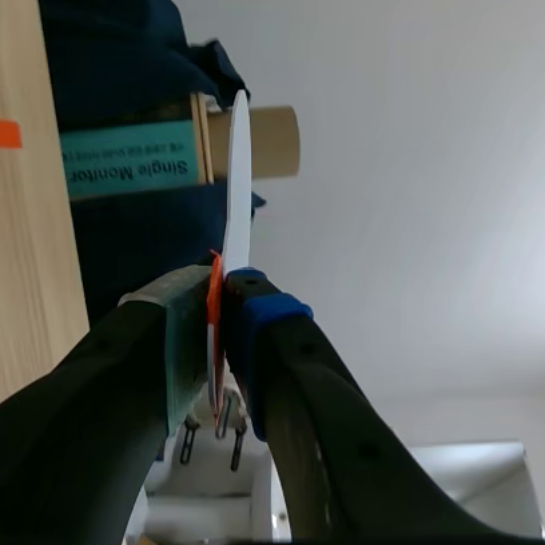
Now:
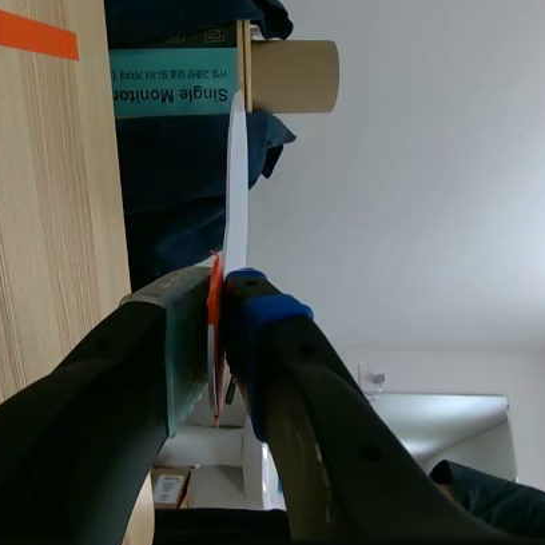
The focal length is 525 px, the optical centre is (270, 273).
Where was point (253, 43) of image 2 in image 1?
[209, 115]
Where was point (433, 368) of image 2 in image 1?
[442, 416]
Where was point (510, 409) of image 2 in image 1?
[527, 455]
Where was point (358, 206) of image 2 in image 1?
[346, 259]
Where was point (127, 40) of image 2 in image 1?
[79, 122]
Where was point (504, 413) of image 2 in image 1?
[521, 459]
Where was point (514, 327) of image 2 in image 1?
[520, 369]
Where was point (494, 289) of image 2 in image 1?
[494, 331]
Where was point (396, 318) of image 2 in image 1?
[397, 369]
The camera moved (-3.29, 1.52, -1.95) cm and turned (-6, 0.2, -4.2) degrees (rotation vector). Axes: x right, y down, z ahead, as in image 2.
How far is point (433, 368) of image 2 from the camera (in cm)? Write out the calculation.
Match in image 1: (442, 416)
Lens distortion: small
Without the rotation = (442, 416) rotated by (6, -0.2, 4.2) degrees = (427, 370)
Shift in x = 427 − 433 = -6 px, too small to triangulate
Depth by eye ≈ 244.5 cm
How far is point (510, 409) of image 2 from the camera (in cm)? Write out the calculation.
Match in image 1: (527, 455)
Lens distortion: small
Without the rotation = (527, 455) rotated by (6, -0.2, 4.2) degrees = (505, 413)
Shift in x = 505 − 510 = -5 px, too small to triangulate
Depth by eye ≈ 232.2 cm
